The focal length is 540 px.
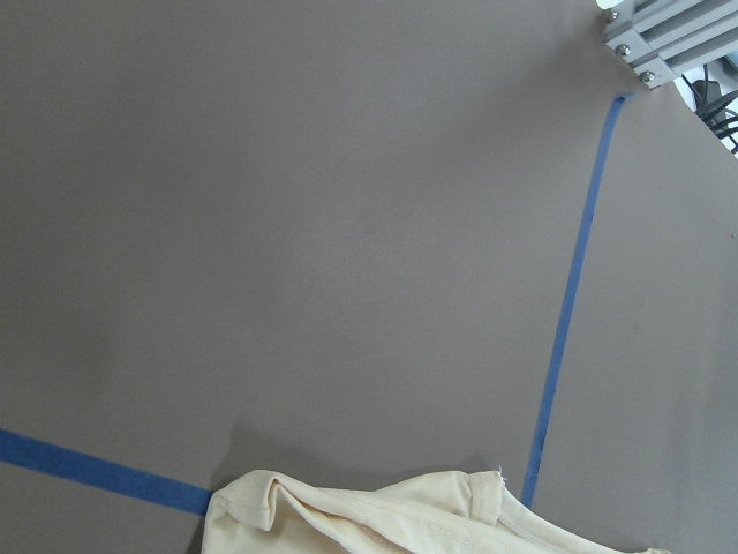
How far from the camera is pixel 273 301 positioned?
24.7cm

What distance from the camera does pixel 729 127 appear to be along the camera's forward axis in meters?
0.588

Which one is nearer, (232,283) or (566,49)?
(232,283)

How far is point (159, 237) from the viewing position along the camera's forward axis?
0.734 ft

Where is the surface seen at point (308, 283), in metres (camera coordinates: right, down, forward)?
(-0.029, 0.002, 0.257)

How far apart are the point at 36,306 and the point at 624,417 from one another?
1.163ft

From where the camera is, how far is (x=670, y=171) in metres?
0.436

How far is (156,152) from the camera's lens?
227 millimetres

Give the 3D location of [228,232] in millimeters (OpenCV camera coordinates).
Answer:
(-63, -21, 239)

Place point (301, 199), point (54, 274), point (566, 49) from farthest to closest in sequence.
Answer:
point (566, 49) → point (301, 199) → point (54, 274)

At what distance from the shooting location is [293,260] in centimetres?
25.4

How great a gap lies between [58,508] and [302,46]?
22.9 cm

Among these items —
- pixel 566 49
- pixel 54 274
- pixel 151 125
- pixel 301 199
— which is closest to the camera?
pixel 54 274

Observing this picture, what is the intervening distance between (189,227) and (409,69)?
6.21 inches

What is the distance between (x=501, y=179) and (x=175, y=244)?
0.201m

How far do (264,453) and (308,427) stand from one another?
0.075 feet

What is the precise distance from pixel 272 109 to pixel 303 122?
1.7 cm

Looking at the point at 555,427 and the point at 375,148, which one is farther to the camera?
the point at 555,427

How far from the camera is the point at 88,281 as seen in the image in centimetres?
20.8

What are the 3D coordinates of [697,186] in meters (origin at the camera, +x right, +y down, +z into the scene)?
(0.279, -0.080, 0.456)

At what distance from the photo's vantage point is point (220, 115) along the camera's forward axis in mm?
244

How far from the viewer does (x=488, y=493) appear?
0.286 meters

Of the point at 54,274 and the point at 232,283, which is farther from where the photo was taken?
the point at 232,283
